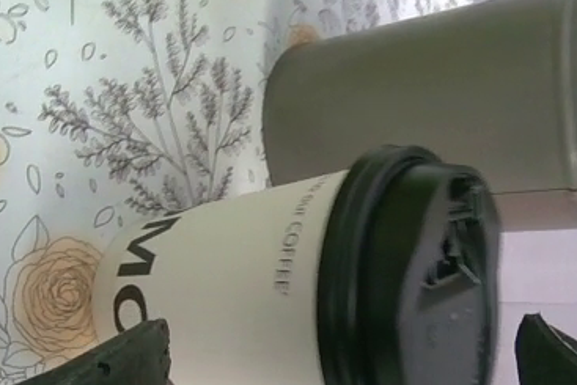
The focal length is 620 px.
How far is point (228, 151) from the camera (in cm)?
27.0
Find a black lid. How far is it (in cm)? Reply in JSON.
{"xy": [407, 263], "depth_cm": 14.0}
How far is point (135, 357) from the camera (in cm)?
12.6
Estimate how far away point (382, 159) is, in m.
0.157
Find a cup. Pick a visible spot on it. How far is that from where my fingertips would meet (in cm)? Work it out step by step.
Where the fingertips would meet: pixel (342, 334), depth ≈ 14.9 cm
Cup: pixel (327, 302), depth ≈ 14.1 cm
Ahead = object depth - fingertip depth = 14.1 - 14.9 = -0.8 cm
Right of the fingertips ≈ -0.3 cm
Down from the fingertips ≈ -0.8 cm
Total distance = √(ahead² + right² + down²) = √((-0.8)² + (-0.3)² + (-0.8)²) = 1.2 cm
